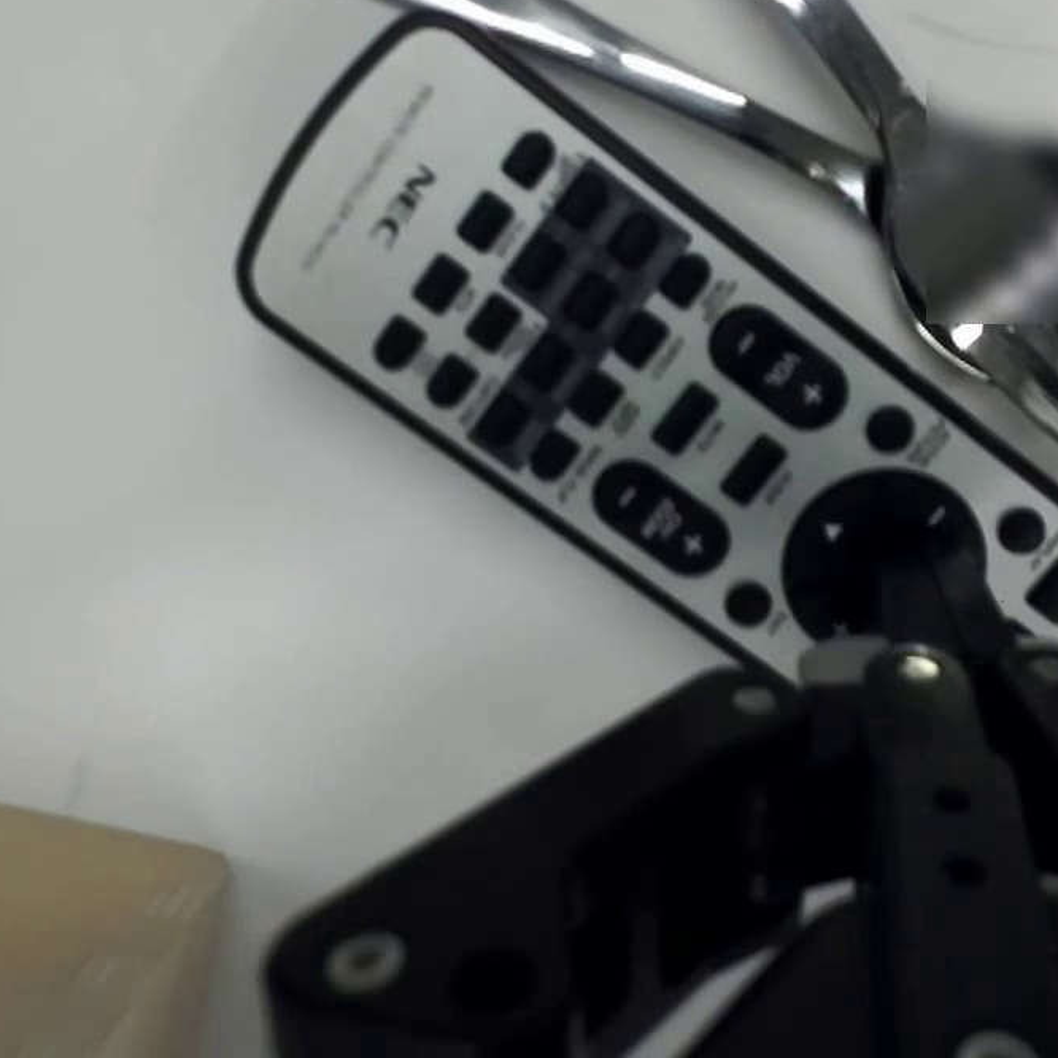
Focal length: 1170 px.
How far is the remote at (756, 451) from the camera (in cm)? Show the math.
Actual span ~ 5.0 cm
Edges: (649, 594), (852, 324)
Span in pixels = sqrt((852 - 649)**2 + (594 - 324)**2) = 338 px
Distance = focal length * actual span / span in pixels = 1170 * 5.0 / 338 = 17.3 cm
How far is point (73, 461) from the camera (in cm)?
17.8
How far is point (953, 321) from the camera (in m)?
0.173
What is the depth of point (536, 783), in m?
0.107
